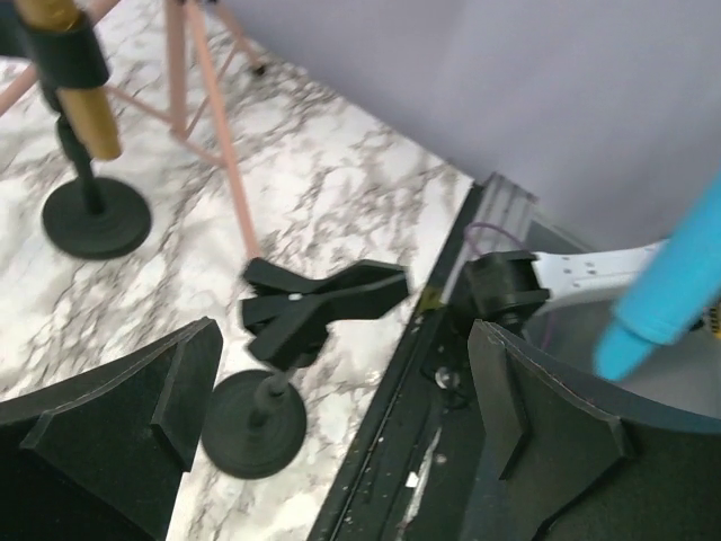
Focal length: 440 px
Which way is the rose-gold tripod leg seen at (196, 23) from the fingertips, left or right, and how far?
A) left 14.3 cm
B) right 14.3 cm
A) left 14.3 cm
